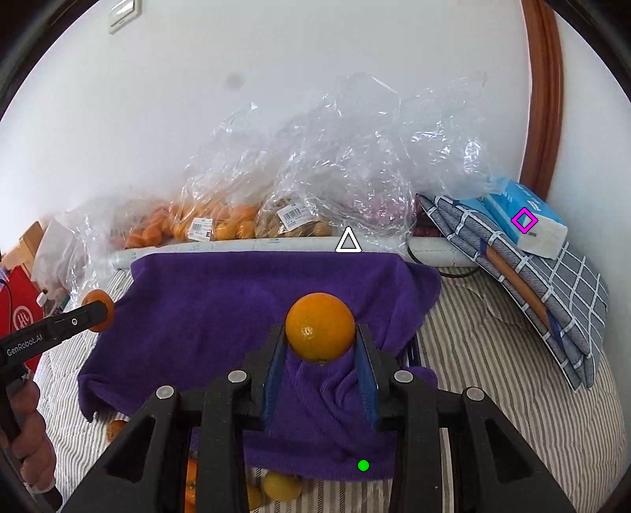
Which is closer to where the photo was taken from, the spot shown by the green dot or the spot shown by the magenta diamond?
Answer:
spot shown by the green dot
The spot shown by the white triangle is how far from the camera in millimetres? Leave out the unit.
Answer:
283
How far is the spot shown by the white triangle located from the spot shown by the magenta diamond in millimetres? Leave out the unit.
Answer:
230
